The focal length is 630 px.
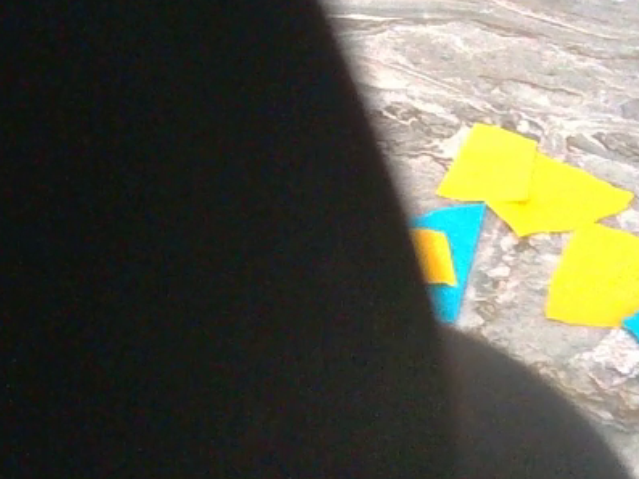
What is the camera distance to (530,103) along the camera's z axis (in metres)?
0.399

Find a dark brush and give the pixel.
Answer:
[113,256]

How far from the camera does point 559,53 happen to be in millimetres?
426

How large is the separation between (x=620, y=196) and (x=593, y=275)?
5.9 cm

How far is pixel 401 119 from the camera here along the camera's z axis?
399mm

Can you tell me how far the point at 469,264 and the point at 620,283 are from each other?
7.6 centimetres

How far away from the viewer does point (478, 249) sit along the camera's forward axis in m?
0.336

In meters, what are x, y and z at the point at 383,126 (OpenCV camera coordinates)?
(0.041, -0.072, 0.397)

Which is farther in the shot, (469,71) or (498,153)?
(469,71)

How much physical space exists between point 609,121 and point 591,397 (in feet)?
0.615

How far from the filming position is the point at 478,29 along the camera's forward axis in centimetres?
44.9

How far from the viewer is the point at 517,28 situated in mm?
447

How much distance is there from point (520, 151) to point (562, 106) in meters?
0.054

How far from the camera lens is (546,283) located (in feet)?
1.046

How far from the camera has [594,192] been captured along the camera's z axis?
0.352 metres

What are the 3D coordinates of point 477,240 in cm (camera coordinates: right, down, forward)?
(8.6, 0.0, 33.9)
